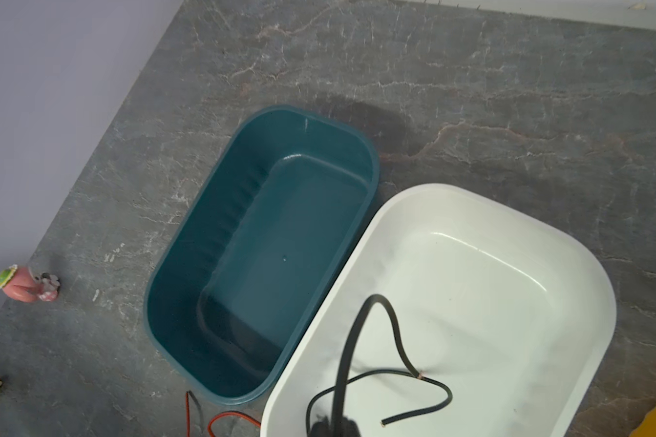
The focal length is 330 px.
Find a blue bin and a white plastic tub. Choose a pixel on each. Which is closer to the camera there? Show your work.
Blue bin: at (269, 230), depth ≈ 36.2 cm
White plastic tub: at (497, 291), depth ≈ 27.0 cm
Depths: 27.0 < 36.2
Closer: white plastic tub
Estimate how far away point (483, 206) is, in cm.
23.6
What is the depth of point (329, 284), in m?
0.258
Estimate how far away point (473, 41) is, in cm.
34.6
